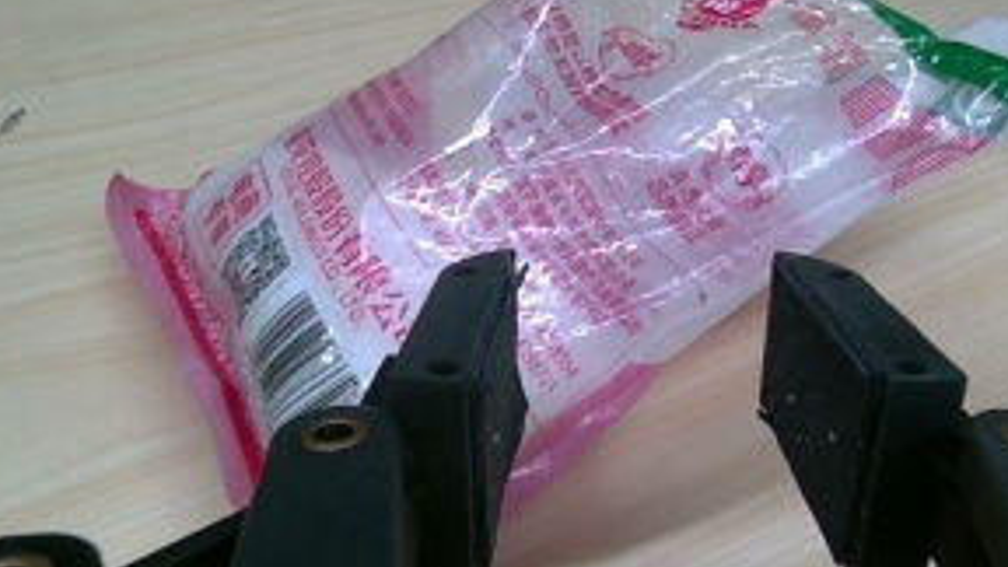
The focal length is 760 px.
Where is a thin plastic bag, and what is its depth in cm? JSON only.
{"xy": [680, 106], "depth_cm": 17.6}
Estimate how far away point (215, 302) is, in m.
0.187
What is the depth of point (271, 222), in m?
0.174
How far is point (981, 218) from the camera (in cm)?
25.7
